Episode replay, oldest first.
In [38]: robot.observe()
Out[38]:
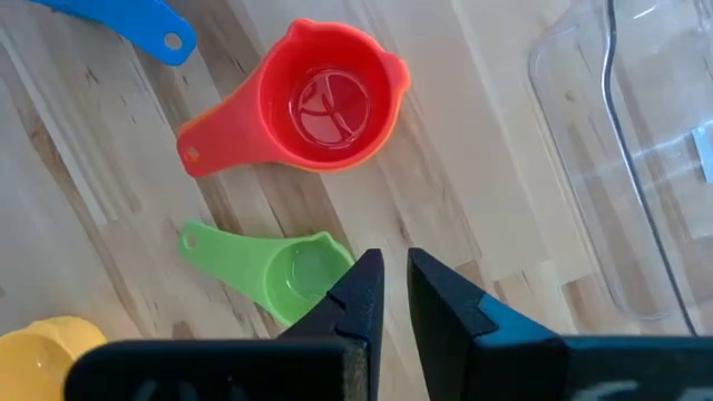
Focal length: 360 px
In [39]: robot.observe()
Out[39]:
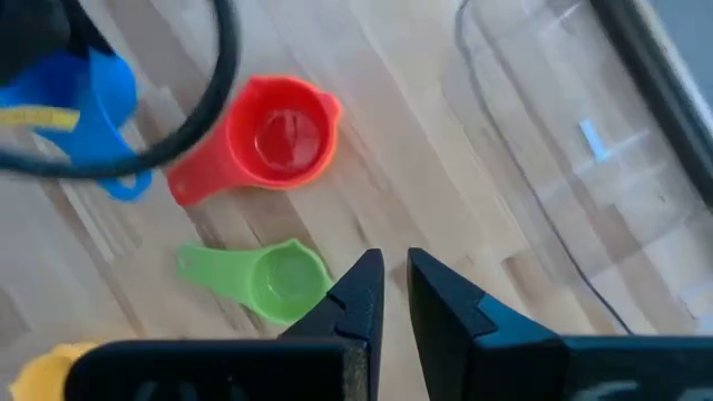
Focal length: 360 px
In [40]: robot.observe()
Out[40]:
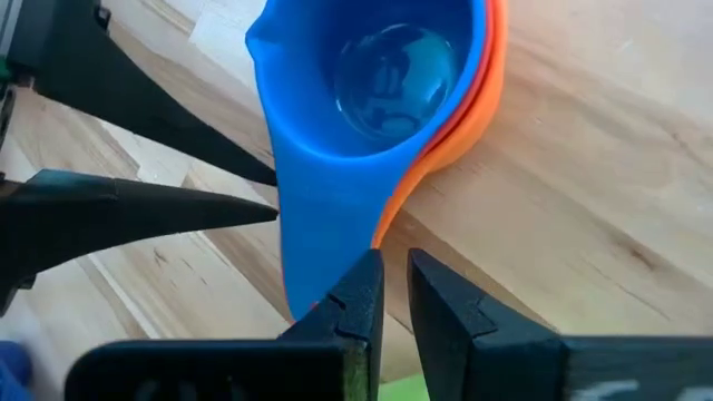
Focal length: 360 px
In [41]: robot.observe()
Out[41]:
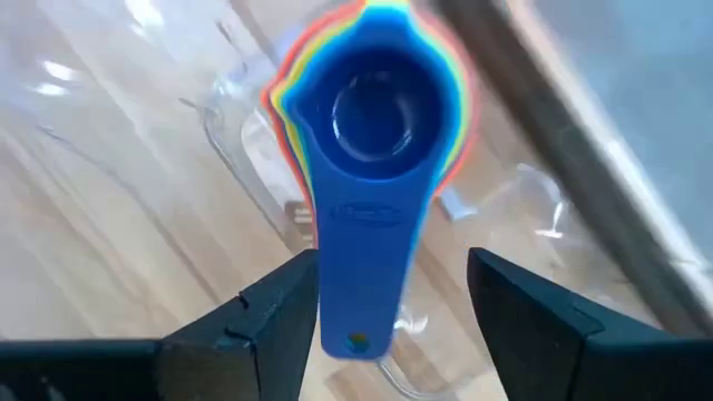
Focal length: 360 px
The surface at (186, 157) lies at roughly 20.7 centimetres from the camera.
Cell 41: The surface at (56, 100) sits 20.4 centimetres from the camera.
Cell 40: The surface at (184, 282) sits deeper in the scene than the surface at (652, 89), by 10.0 centimetres.
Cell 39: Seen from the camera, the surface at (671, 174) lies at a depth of 32.0 centimetres.
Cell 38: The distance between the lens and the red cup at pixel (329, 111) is 25.3 centimetres.
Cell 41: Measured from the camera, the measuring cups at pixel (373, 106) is 13.4 centimetres away.
